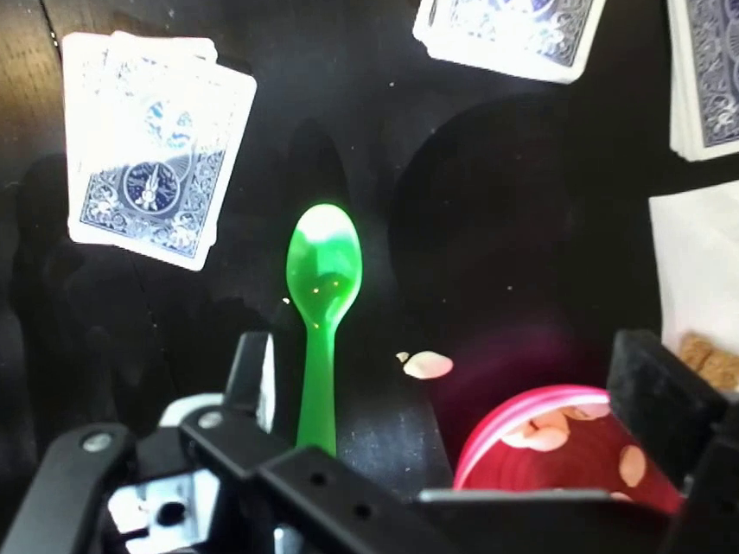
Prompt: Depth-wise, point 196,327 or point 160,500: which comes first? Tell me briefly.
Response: Depth-wise, of point 196,327 and point 160,500, the nearer is point 160,500.

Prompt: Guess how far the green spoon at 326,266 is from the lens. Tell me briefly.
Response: The estimated depth of the green spoon at 326,266 from the camera is 27.3 cm.

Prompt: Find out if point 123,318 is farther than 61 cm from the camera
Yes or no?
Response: no

